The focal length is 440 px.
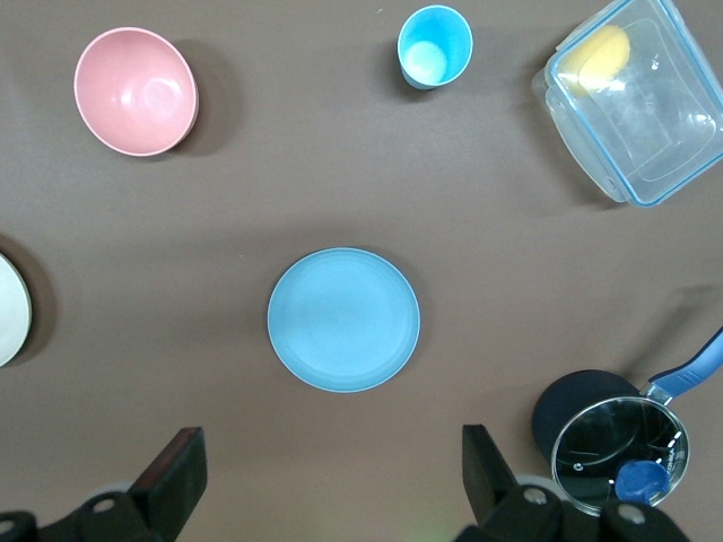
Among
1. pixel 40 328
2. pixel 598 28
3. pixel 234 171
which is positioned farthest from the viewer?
pixel 40 328

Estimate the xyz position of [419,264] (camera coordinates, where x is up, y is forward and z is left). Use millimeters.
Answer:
(11, 580, -73)

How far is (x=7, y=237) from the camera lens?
576 millimetres

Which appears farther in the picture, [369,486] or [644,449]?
[369,486]

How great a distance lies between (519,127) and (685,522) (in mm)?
645

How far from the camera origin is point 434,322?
59.7 centimetres

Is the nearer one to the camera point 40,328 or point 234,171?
point 234,171

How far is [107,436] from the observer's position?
642 mm

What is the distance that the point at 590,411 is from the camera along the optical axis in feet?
1.728

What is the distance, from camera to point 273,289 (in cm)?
58.9

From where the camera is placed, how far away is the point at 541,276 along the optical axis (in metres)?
0.581

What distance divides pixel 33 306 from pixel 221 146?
348mm

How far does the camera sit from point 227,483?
657mm

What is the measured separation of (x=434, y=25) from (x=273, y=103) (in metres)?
0.208

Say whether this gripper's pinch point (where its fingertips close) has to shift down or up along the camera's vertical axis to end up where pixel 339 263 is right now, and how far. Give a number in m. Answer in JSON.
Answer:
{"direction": "up", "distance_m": 0.072}

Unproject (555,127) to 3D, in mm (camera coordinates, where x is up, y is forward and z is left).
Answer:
(181, 540, -237)

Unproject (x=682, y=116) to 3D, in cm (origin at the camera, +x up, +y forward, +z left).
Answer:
(17.2, 47.6, -35.0)

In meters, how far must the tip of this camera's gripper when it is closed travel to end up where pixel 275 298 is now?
0.429

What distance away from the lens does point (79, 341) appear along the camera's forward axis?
608mm

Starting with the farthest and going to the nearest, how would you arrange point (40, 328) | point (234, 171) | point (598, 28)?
point (40, 328)
point (234, 171)
point (598, 28)

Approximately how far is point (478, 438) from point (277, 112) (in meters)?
0.498

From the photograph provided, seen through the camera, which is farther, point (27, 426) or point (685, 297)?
point (27, 426)

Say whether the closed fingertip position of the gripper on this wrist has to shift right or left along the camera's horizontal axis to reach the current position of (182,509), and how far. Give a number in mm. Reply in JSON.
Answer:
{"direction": "left", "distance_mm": 44}

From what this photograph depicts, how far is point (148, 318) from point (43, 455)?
0.282 m

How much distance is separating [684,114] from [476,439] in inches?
20.36

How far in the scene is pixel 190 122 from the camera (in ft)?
1.673

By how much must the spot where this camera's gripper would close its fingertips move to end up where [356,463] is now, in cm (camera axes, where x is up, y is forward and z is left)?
(-22.4, 48.3, 0.1)
